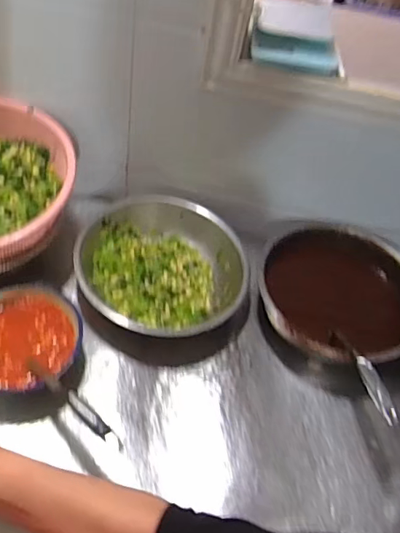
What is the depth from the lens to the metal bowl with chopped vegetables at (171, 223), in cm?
89.6
